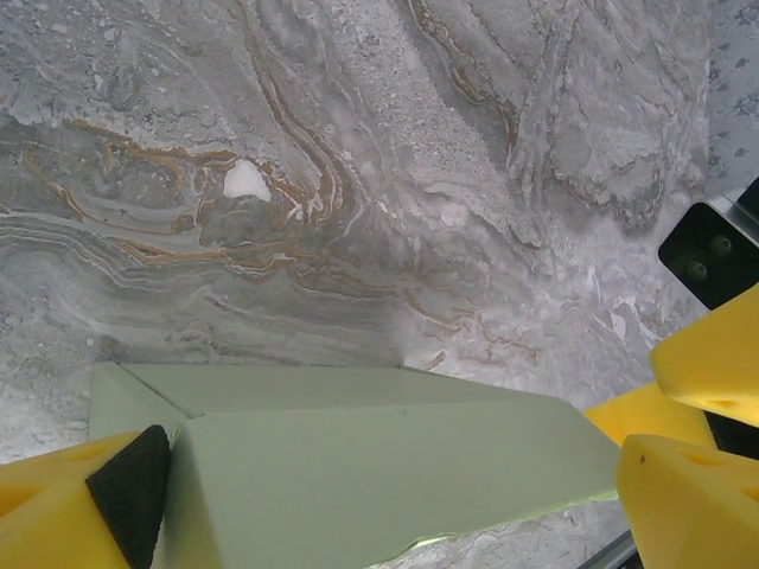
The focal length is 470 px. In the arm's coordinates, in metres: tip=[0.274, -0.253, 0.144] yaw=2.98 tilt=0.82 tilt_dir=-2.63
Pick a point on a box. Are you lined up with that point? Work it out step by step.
Box: pixel (380, 475)
Going straight down, the gripper lands at: (348, 442)
Error right in the image: about 0.004 m
Error up in the image: about -0.006 m
Image right, in the arm's axes = (cos(yaw), sin(yaw)) = (cos(2.98), sin(2.98)) = (-0.987, 0.161)
Image up, in the arm's axes = (-sin(yaw), cos(yaw)) = (-0.161, -0.987)
Move = error right * image right + error up * image up = 0.004 * (-0.987, 0.161) + (-0.006) * (-0.161, -0.987) = (-0.003, 0.007) m
Goal = tip + move = (0.274, -0.253) + (-0.003, 0.007) = (0.271, -0.246) m
Distance to move = sqrt((-0.003)^2 + 0.007^2) = 0.008 m
Lined up (within 0.02 m)? 0.008 < 0.02, so yes
